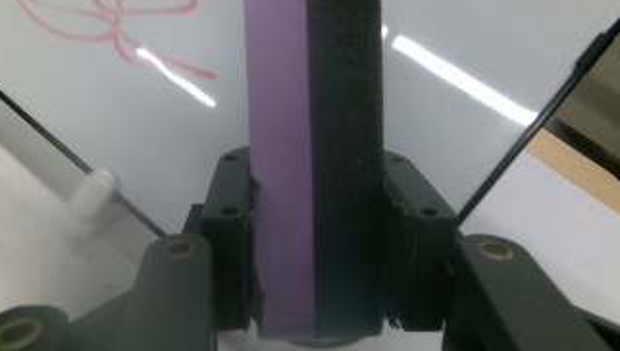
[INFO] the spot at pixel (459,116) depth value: 5.7in
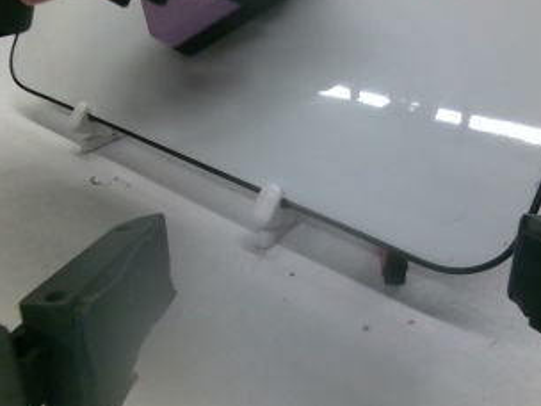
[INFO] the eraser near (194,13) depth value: 8.4in
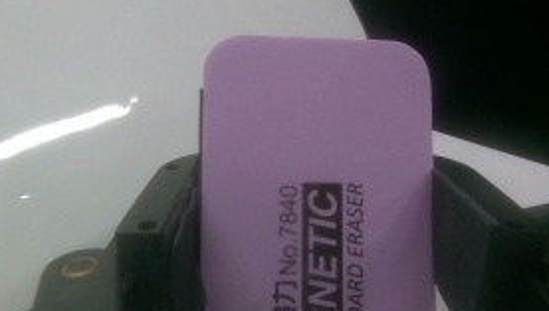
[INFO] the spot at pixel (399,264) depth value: 3.3in
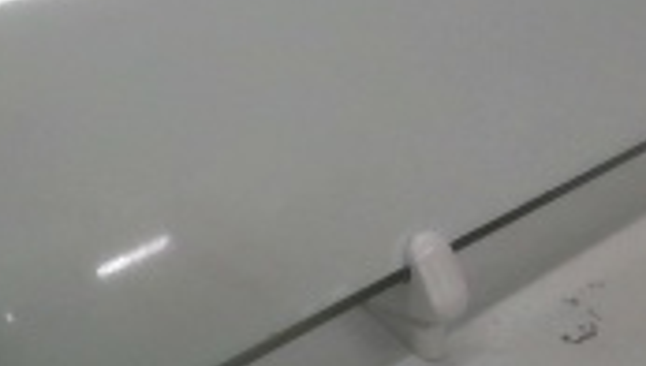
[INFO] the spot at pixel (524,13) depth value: 9.7in
